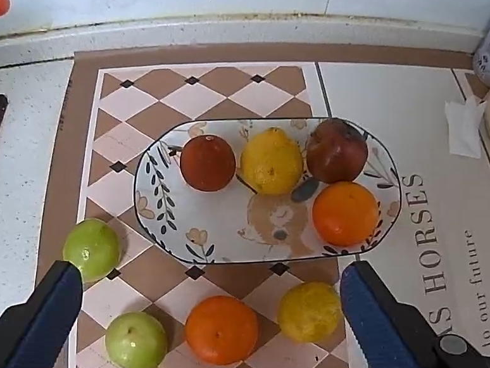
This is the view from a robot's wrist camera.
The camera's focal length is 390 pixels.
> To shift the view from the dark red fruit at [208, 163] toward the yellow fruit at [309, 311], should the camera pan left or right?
right
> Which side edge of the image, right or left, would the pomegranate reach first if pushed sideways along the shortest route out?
right
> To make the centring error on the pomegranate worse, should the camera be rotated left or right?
left
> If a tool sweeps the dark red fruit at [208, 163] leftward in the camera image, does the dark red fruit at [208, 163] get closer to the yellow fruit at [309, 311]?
no
